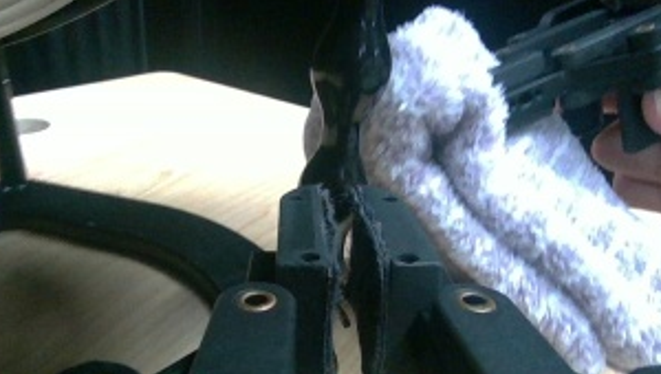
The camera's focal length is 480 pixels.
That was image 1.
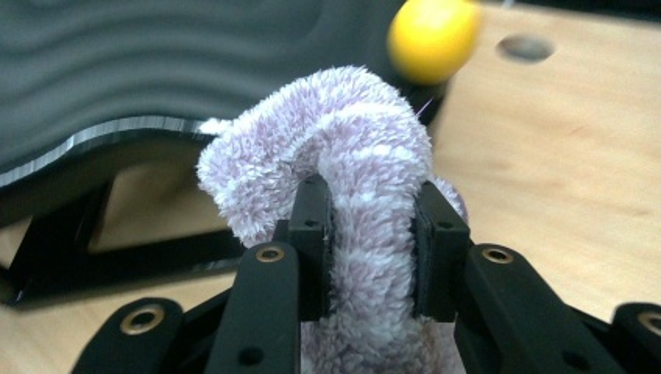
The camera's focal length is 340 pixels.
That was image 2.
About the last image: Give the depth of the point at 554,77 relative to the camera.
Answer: 0.305 meters
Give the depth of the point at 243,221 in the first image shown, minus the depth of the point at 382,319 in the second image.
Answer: 0.212 meters
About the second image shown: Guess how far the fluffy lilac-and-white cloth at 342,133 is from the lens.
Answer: 0.094 meters
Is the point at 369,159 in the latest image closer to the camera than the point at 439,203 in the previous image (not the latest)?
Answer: Yes
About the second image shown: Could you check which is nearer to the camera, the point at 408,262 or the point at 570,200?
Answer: The point at 408,262
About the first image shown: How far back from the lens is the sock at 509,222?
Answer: 0.167 meters
